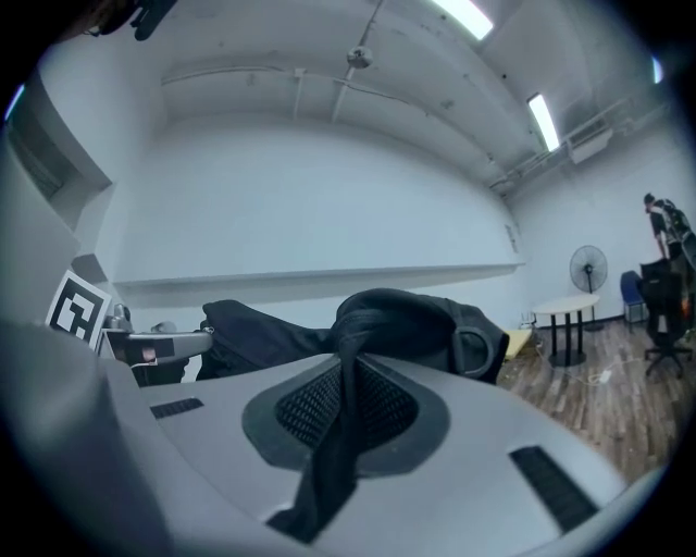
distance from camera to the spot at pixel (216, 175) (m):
0.82
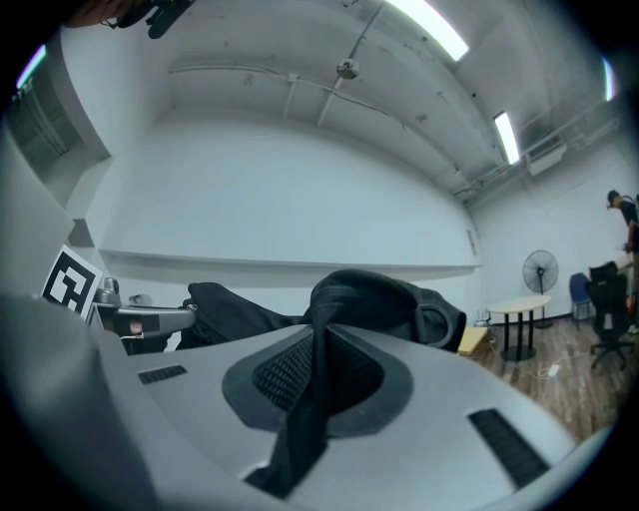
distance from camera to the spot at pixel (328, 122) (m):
1.39
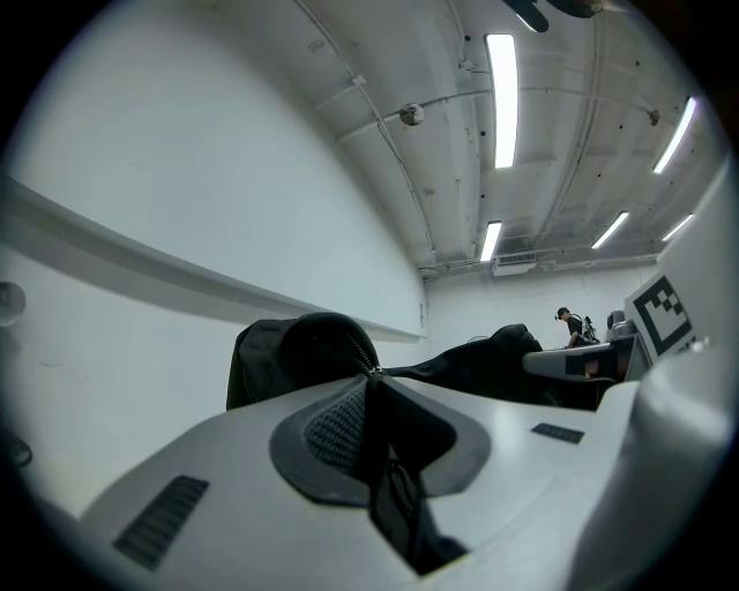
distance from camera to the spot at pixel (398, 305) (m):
2.29
